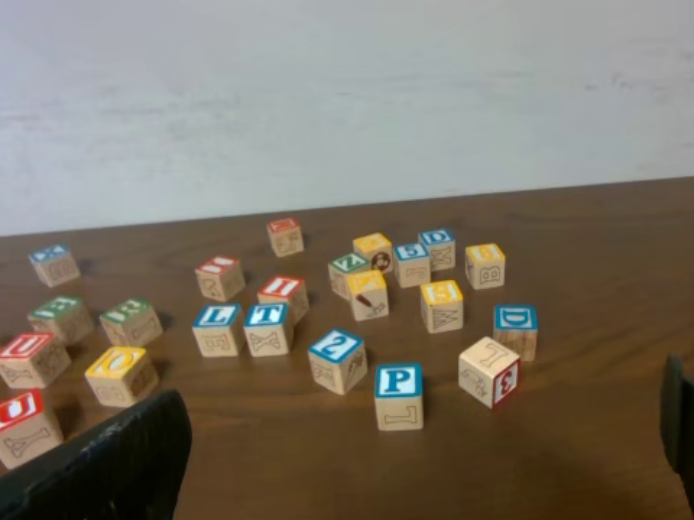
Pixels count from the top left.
**Could you check if the pale wooden cube near column 339, row 353 is to the left or right of the red-faced cube near column 33, row 360 in this image?**
right

**Is advancing the gripper 10 cm enough to take its fingertips past the pale wooden cube near column 339, row 353? Answer yes or no.**
No.

